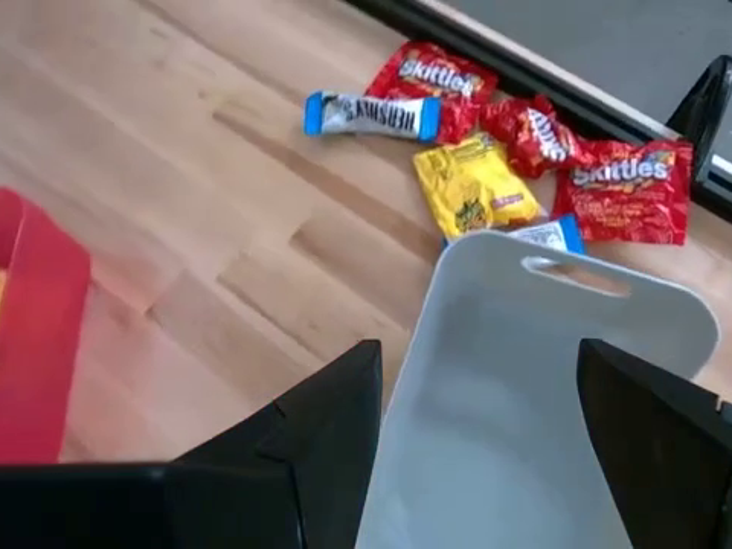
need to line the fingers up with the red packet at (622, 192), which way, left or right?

right

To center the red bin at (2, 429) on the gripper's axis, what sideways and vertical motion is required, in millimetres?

left: 230 mm / down: 102 mm

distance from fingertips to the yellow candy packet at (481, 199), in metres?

approx. 0.223 m

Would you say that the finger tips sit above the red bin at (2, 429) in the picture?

yes

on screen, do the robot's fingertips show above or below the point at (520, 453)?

above

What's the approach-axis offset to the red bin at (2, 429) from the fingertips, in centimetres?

approx. 10.4 cm

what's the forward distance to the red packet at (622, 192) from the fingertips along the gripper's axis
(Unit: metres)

approx. 0.221 m

